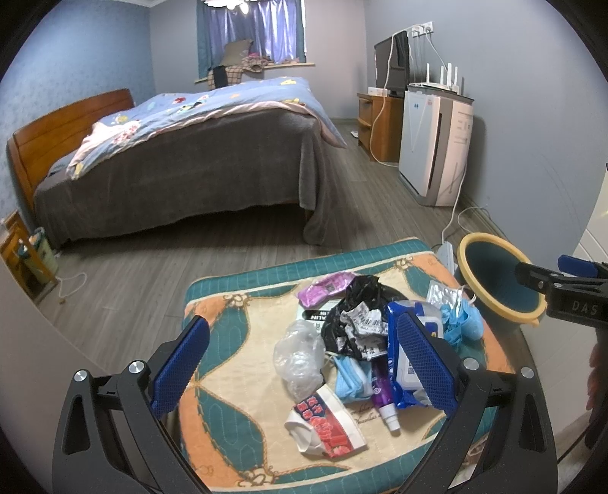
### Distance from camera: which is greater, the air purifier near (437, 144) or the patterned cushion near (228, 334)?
The air purifier is the more distant one.

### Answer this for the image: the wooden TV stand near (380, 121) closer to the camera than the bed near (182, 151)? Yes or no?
no

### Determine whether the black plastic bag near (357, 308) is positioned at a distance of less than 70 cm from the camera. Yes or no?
yes

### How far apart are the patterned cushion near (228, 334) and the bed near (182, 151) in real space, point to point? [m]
Somewhere around 0.694 m.

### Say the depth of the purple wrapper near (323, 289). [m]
Close to 0.374 m.

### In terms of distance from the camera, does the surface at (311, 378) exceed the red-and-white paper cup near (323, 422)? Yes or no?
yes

